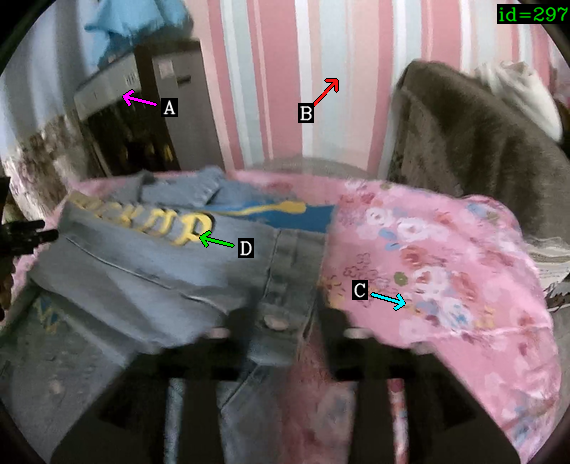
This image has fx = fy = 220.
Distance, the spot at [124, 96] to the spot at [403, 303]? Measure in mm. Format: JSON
{"value_mm": 677}
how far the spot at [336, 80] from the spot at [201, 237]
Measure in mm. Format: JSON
{"value_mm": 637}
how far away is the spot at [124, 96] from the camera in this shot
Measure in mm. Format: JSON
{"value_mm": 357}
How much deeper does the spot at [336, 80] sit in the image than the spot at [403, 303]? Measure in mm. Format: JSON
{"value_mm": 384}
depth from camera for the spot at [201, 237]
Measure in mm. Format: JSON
{"value_mm": 181}
